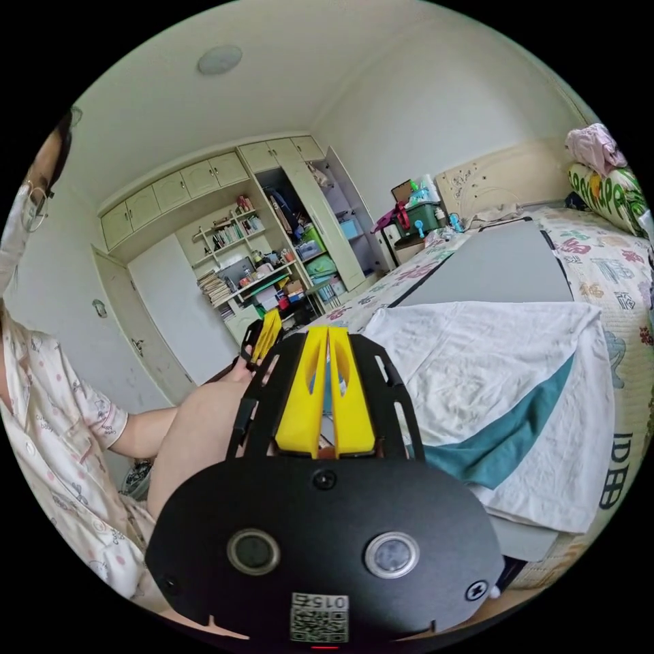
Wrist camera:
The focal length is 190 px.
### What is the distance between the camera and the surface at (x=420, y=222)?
approx. 256.0 cm

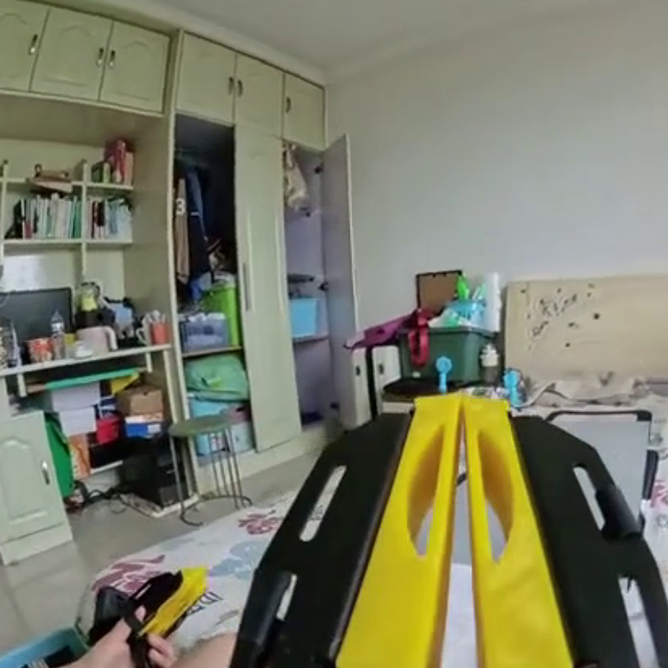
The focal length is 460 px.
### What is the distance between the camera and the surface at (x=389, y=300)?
approx. 459.0 cm

